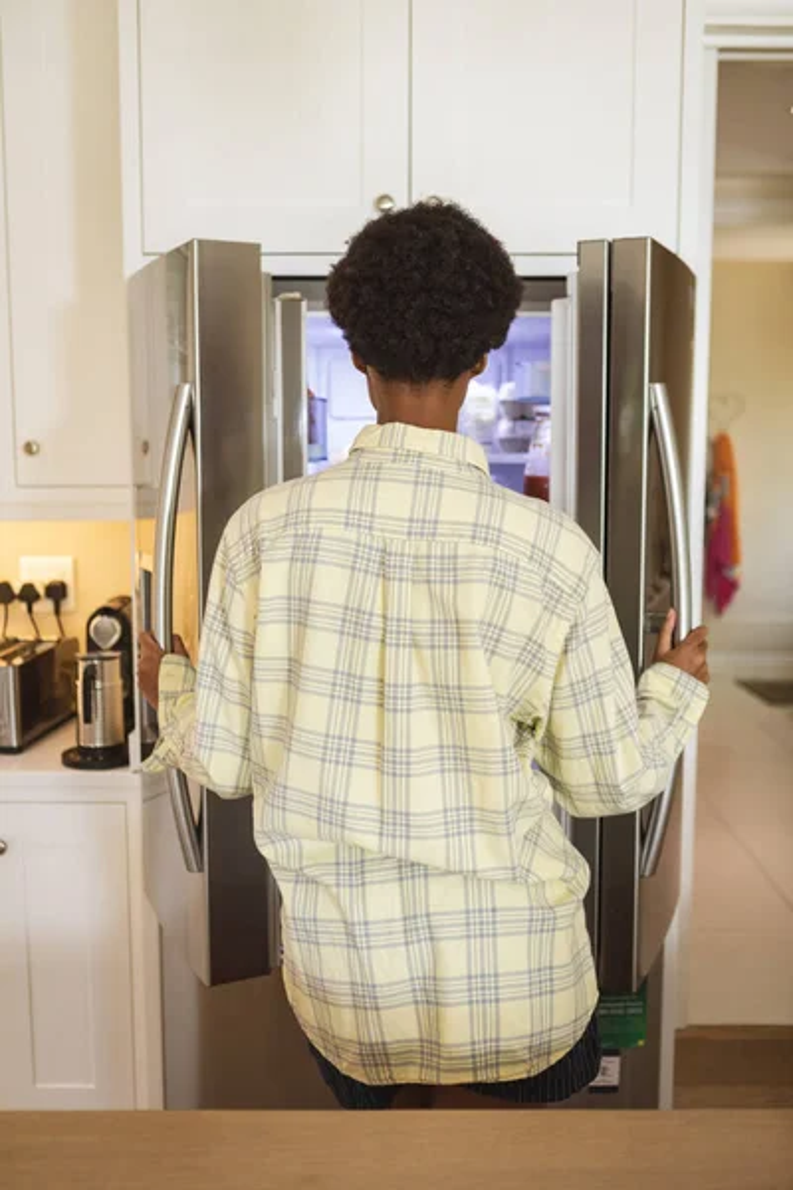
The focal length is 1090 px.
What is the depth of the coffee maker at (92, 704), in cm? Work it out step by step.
Endpoints: (95, 653), (95, 770)
Physical span ≈ 21.8 cm
Apparent span = 770 - 653 = 117 px
Depth = focal length × physical span / apparent span = 1090 × 21.8 / 117 = 203.1 cm
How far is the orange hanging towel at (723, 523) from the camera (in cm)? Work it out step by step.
Endpoints: (723, 431), (723, 614)
Physical span ≈ 38.6 cm
Apparent span = 614 - 431 = 183 px
Depth = focal length × physical span / apparent span = 1090 × 38.6 / 183 = 229.9 cm
